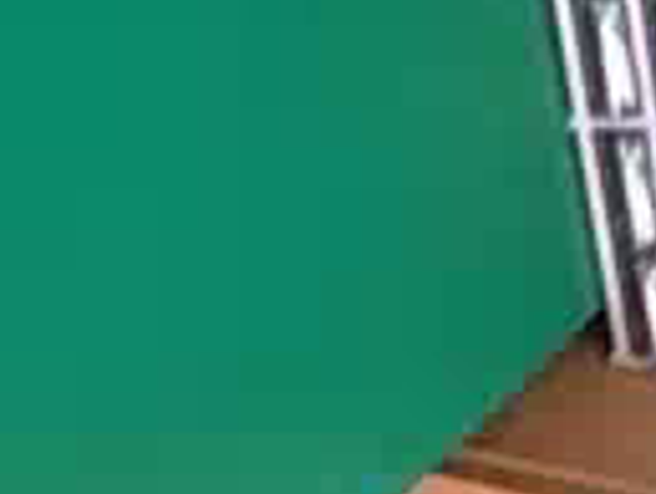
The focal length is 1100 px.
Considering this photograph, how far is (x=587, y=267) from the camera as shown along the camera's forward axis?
71.4cm

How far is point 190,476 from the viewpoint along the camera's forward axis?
1.518 ft

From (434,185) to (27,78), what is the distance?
258 millimetres

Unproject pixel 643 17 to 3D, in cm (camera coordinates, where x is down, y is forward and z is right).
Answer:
(-12.8, 62.6, 17.2)

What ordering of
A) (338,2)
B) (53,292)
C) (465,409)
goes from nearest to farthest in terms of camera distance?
(53,292)
(338,2)
(465,409)

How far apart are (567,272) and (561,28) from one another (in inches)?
5.83

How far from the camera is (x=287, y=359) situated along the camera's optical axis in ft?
1.661

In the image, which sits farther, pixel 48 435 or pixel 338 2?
pixel 338 2

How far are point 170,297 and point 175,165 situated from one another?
5.4 centimetres

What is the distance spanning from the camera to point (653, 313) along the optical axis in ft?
2.321

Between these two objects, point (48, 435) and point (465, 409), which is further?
point (465, 409)

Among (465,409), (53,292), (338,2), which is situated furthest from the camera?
(465,409)

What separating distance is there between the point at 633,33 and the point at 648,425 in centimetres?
22.6

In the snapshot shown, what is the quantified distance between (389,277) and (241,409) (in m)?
0.117

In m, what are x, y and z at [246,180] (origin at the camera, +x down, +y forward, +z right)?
(-0.029, 0.483, -0.037)

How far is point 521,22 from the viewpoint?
2.121ft

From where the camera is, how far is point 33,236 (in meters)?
0.397

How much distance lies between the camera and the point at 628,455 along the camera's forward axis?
2.138 feet

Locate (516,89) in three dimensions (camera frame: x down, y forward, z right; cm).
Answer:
(-9.2, 64.6, 10.6)

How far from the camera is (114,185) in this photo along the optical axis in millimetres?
426

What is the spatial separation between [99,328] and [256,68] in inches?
5.45

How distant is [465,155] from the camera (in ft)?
2.002
